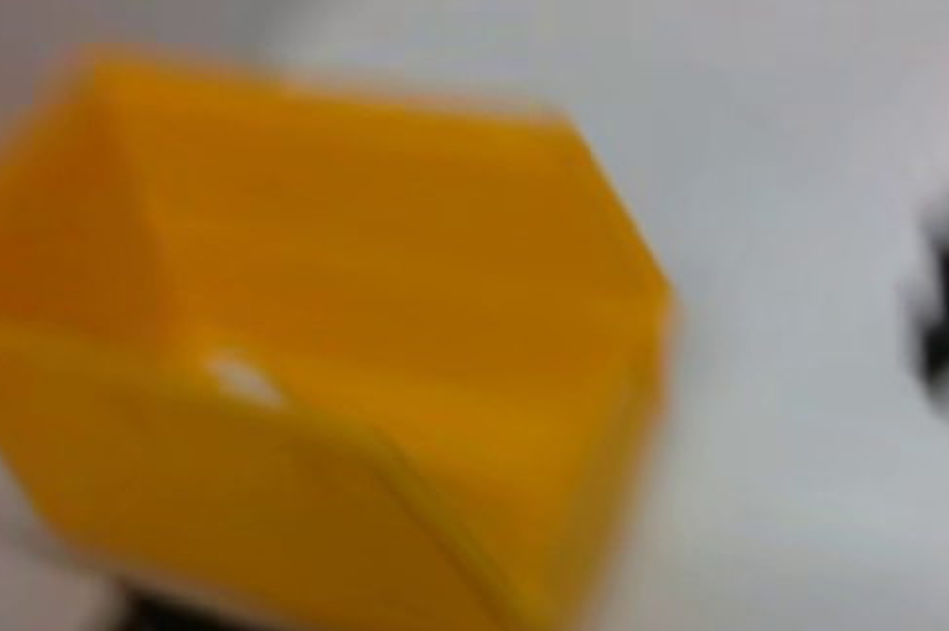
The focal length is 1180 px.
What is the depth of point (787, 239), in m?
0.501
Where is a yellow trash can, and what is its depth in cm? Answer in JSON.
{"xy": [308, 353], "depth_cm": 47.9}
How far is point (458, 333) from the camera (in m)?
0.436
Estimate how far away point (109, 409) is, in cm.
34.6
